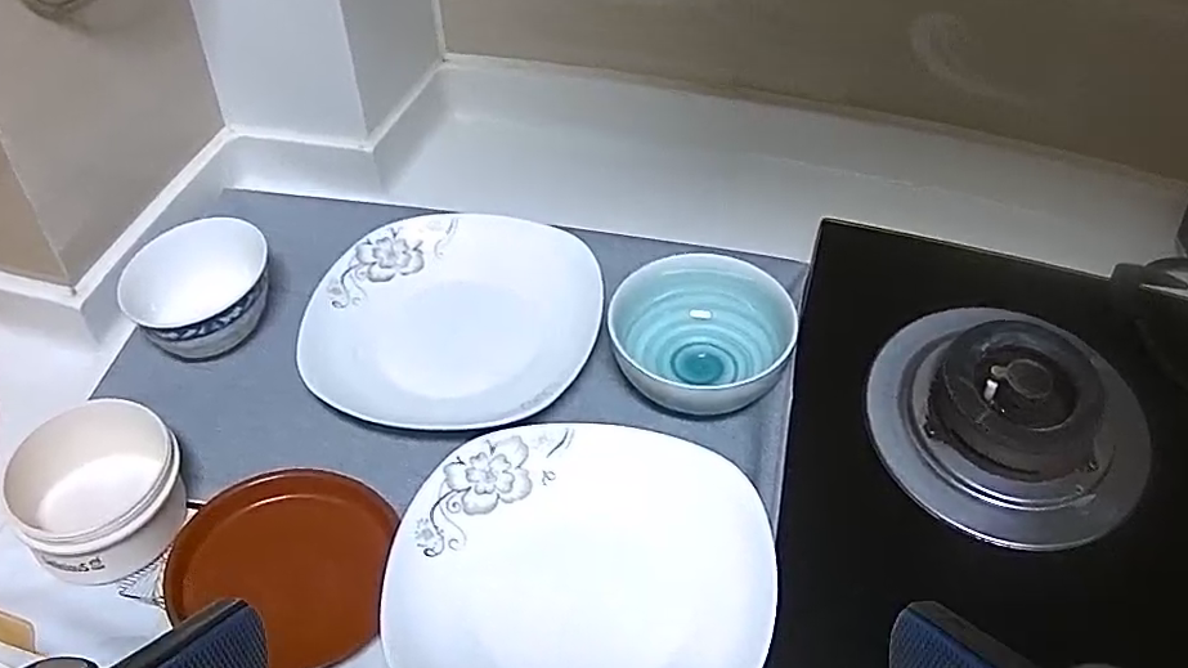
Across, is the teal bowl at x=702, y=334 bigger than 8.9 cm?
yep

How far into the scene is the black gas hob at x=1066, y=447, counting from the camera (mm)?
543 mm

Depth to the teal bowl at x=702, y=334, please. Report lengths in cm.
64.4 cm

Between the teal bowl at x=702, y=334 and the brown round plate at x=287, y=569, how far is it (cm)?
30.9 cm

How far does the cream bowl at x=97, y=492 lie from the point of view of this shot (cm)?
55.0 cm

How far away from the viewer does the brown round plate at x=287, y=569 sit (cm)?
51.9 cm

